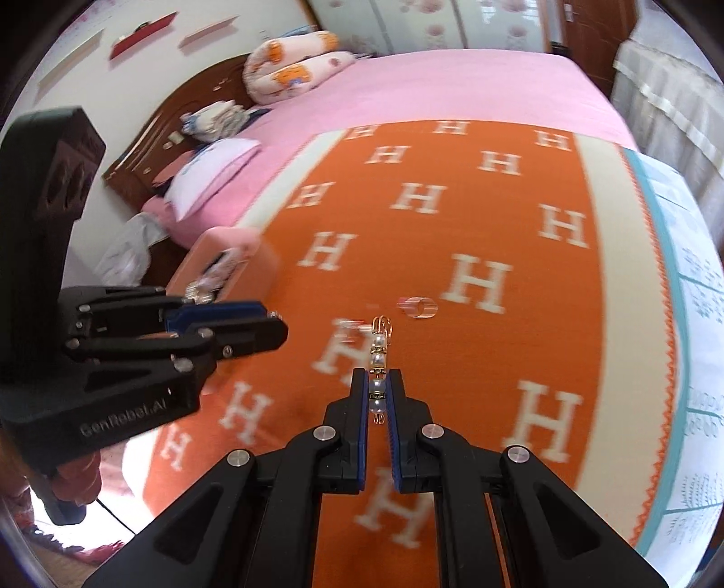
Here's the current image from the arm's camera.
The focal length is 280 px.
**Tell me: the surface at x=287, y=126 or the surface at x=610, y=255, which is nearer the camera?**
surface at x=610, y=255

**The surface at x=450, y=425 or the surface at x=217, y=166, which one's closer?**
surface at x=450, y=425

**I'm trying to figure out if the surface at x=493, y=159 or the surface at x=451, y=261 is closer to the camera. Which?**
surface at x=451, y=261

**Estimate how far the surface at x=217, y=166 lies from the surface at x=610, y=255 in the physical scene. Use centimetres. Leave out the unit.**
105

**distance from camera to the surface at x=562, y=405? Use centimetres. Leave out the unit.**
14

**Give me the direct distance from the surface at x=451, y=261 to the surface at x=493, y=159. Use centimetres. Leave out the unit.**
16

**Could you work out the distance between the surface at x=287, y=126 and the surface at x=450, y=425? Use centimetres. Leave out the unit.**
118

